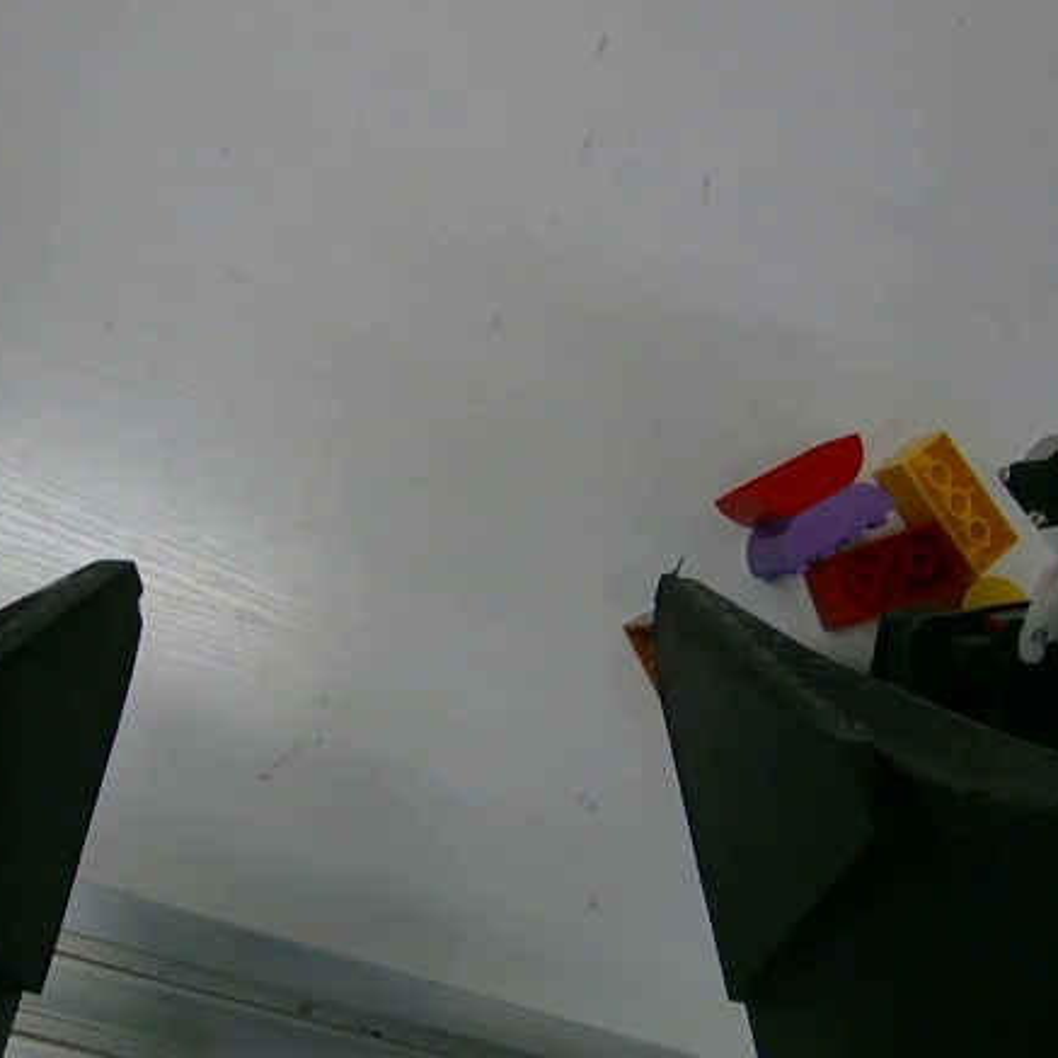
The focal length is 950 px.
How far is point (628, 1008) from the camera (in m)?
0.383
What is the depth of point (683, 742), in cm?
13.1
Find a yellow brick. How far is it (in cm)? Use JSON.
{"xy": [930, 483], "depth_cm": 43.6}
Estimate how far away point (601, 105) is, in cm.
46.0
